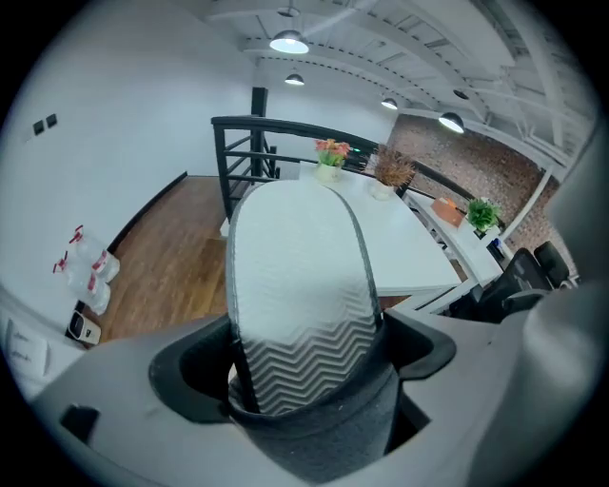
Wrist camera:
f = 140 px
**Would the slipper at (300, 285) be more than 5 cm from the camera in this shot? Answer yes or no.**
Yes

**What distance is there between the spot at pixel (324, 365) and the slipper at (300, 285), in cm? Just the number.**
5.2

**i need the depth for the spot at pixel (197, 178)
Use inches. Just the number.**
89.5

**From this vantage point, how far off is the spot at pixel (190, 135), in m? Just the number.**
1.847

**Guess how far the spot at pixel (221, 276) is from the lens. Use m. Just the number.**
1.097

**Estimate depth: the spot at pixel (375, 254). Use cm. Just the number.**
39.8

